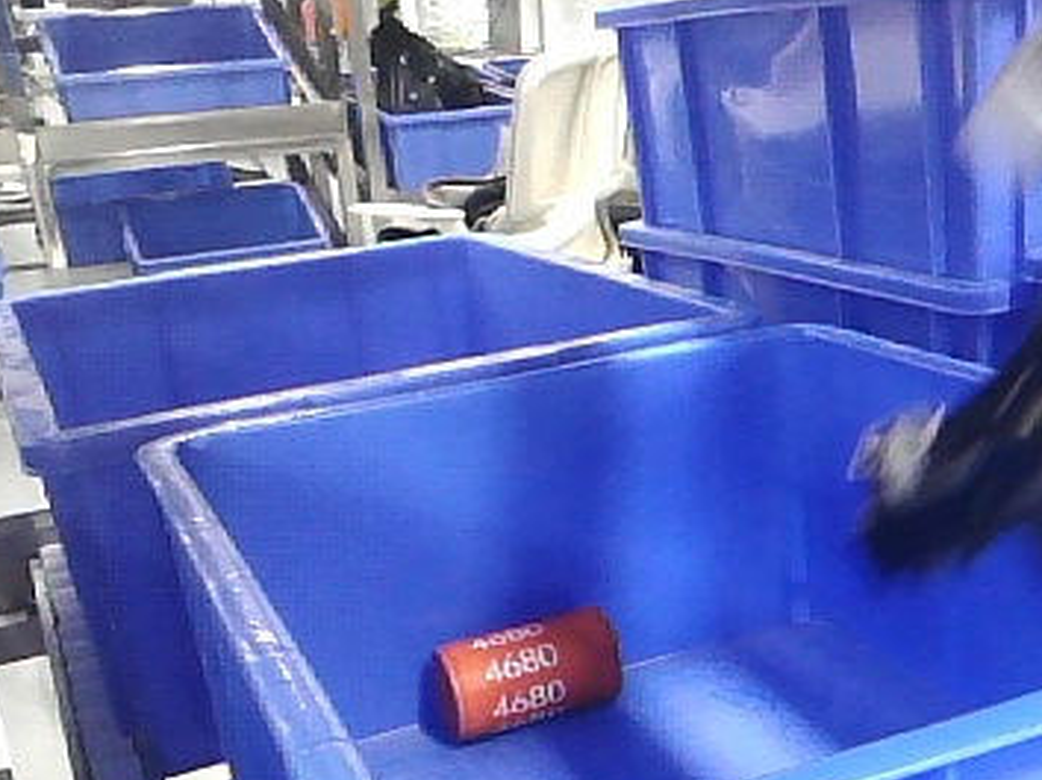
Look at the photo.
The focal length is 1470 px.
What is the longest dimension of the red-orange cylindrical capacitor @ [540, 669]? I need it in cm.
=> 8.3 cm
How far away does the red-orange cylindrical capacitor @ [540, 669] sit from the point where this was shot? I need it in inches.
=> 26.0 in
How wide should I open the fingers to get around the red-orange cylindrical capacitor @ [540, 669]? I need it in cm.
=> 4.5 cm
